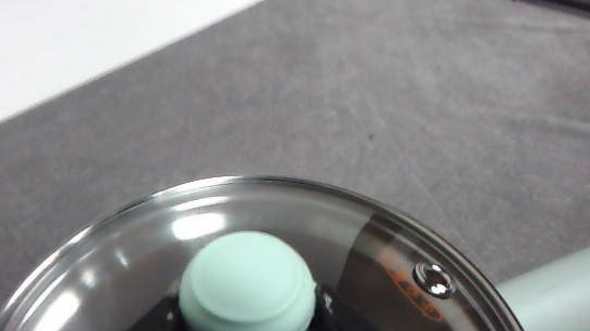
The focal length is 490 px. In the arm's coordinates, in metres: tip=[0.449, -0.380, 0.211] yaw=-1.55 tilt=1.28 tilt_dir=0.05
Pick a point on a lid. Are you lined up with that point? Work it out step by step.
Lid: pixel (389, 266)
Where the gripper would land if it went straight down: (255, 303)
Gap right in the picture ≈ 0.045 m
Gap up in the picture ≈ 0.043 m
Picture right, in the arm's axes = (cos(yaw), sin(yaw)) = (cos(-1.55), sin(-1.55)) = (0.021, -1.000)
Picture up, in the arm's axes = (-sin(yaw), cos(yaw)) = (1.000, 0.021)
Move = gap right * picture right + gap up * picture up = 0.045 * (0.021, -1.000) + 0.043 * (1.000, 0.021) = (0.044, -0.044) m
Goal = tip + move = (0.449, -0.380) + (0.044, -0.044) = (0.493, -0.424) m
Distance to move = sqrt(0.044^2 + (-0.044)^2) = 0.062 m
Lined up (within 0.02 m)? 0.062 >= 0.02, so no
